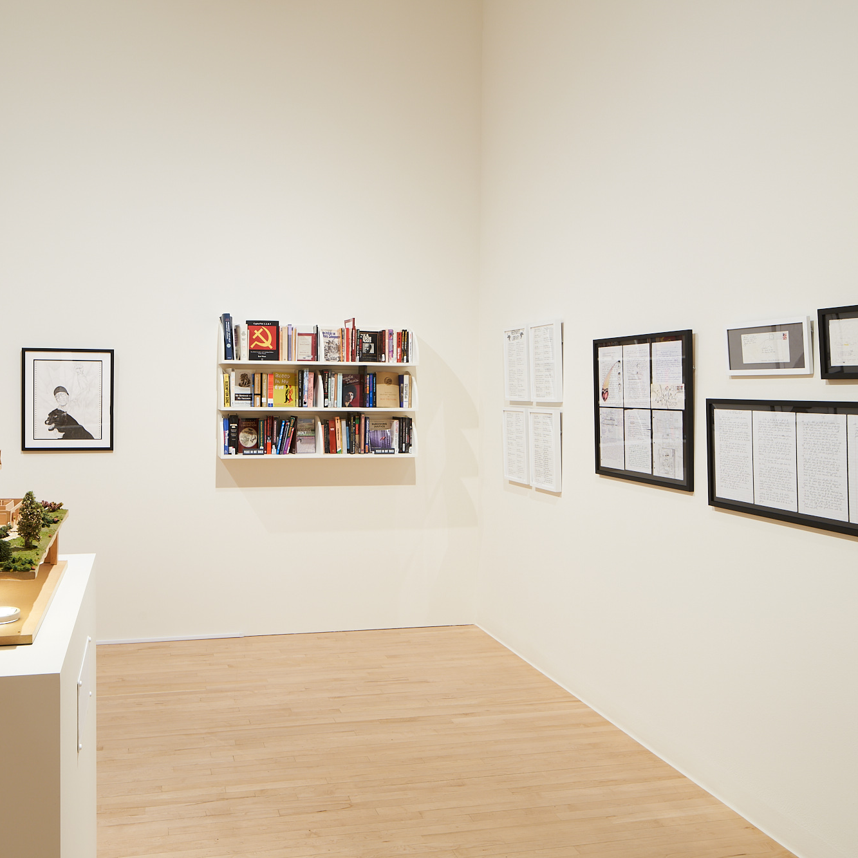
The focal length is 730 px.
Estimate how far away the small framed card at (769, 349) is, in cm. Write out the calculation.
Edge pixels: (727, 346), (811, 346)
Real size ≈ 29.1 cm
Size in the image = 811 − 727 = 84 px
Distance = focal length × real size ÷ size in the image = 730 × 29.1 ÷ 84 = 252.9 cm
